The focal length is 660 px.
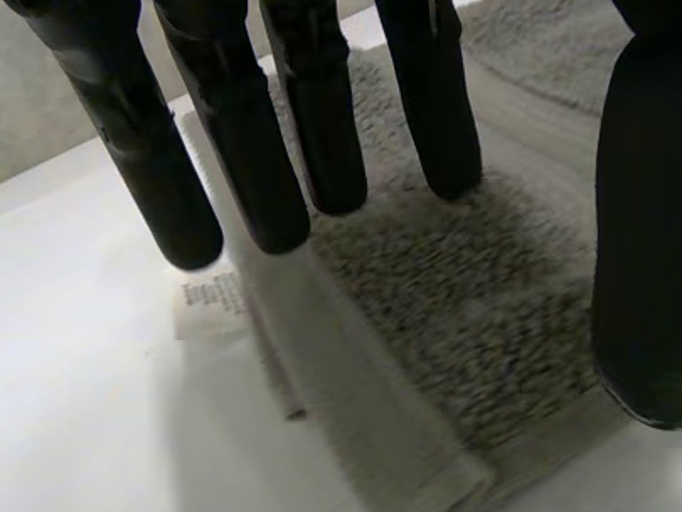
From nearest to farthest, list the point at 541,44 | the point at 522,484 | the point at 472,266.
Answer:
the point at 522,484 → the point at 472,266 → the point at 541,44

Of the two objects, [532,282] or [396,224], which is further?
[396,224]

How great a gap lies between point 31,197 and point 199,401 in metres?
0.370

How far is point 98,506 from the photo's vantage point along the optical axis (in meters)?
0.148

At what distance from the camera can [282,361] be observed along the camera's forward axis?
0.157 m

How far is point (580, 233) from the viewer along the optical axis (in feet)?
0.476

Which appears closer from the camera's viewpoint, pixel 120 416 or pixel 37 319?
pixel 120 416

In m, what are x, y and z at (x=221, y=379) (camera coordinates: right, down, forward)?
(-0.030, 0.032, 0.170)

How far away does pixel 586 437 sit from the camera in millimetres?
104

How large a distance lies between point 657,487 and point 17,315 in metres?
0.256

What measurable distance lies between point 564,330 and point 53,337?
187mm

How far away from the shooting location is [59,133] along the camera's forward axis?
59.8 cm

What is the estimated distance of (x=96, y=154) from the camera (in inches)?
20.72

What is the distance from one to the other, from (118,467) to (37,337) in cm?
10.9

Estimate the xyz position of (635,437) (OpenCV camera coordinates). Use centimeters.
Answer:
(4.7, 2.9, 10.0)

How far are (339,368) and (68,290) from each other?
17.3 cm

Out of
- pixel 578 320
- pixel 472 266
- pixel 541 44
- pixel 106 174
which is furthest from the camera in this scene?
pixel 106 174

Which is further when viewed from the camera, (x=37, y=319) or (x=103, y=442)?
(x=37, y=319)

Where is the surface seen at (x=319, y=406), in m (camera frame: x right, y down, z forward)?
(-0.004, 0.031, 0.137)

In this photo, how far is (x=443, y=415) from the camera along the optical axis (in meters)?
0.118

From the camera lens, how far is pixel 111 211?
353mm

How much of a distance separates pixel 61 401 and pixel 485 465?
5.50 inches

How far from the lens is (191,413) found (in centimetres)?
16.3
